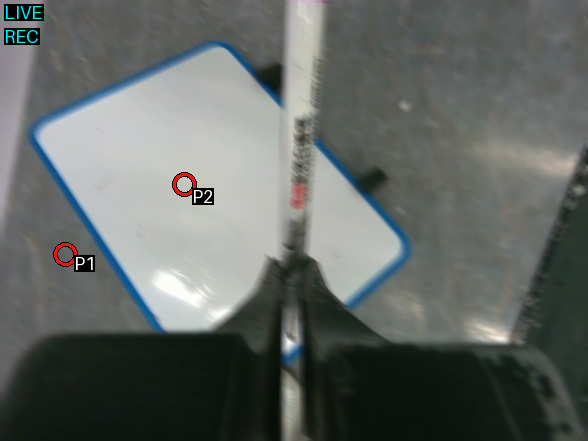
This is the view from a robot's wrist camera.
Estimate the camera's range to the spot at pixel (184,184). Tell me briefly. Depth: 31.3 cm.
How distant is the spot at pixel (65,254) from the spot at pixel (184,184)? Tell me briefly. roughly 32.1 cm
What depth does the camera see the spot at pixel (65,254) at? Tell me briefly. It's roughly 51.4 cm from the lens.
